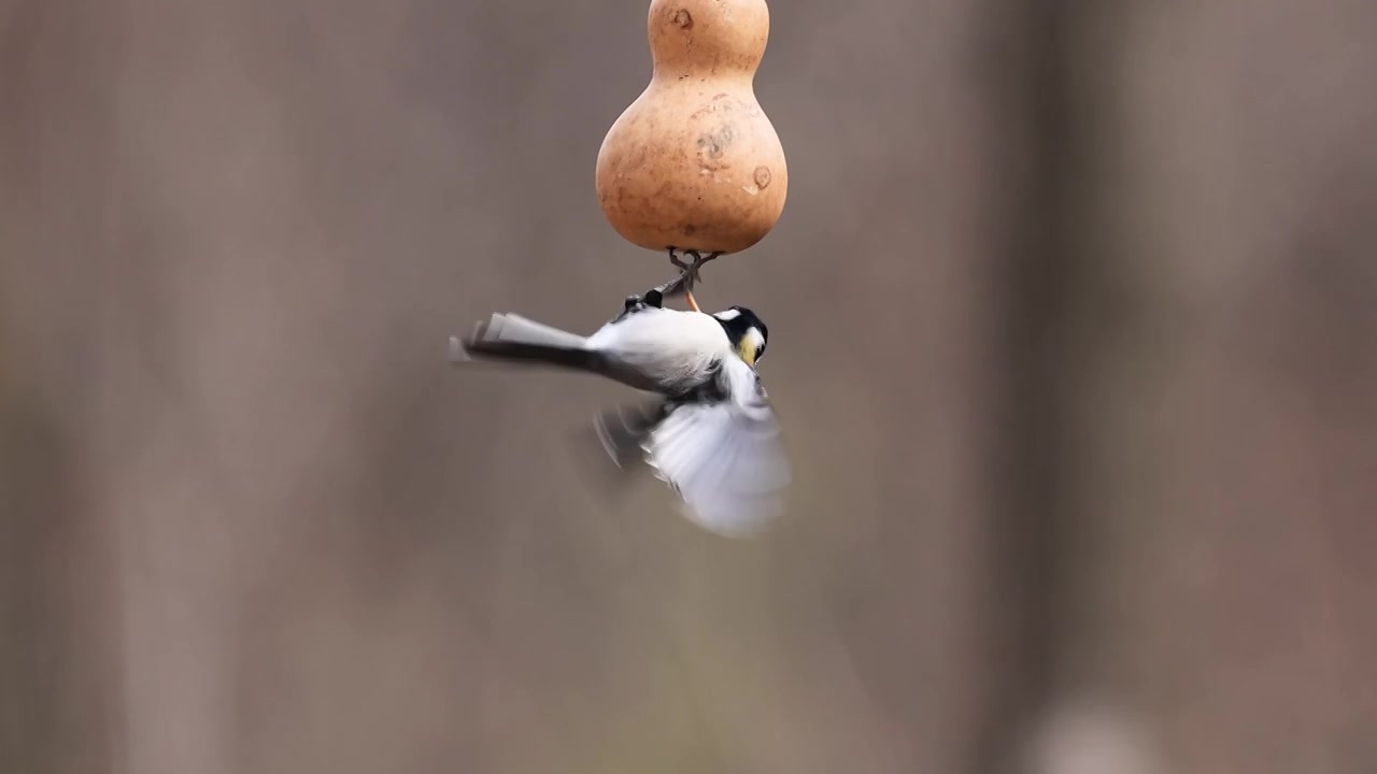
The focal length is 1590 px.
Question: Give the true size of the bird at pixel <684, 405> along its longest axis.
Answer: 13.5 cm

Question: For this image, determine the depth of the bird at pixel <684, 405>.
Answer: 65.0 cm

